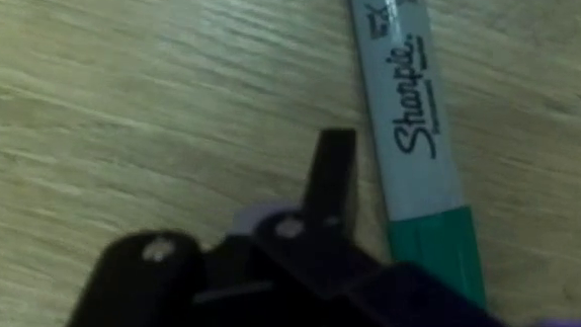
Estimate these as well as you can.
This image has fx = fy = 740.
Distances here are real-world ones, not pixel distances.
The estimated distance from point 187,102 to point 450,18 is three inches.
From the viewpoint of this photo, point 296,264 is four inches away.
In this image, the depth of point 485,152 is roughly eight inches.
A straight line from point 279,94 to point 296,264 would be four inches long.
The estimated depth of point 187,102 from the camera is eight inches.
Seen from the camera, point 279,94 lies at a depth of eight inches.
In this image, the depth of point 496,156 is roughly eight inches.
